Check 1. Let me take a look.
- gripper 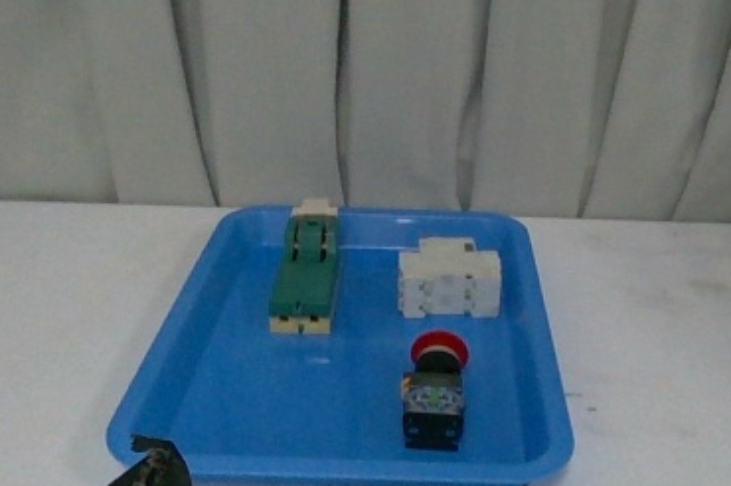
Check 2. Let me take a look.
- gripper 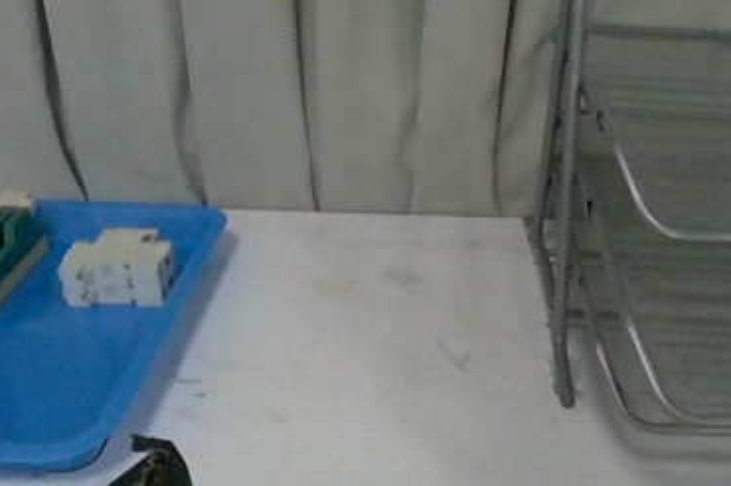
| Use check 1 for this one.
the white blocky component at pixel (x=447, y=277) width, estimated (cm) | 7.5 |
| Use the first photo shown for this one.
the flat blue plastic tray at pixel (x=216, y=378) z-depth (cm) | 53.3 |
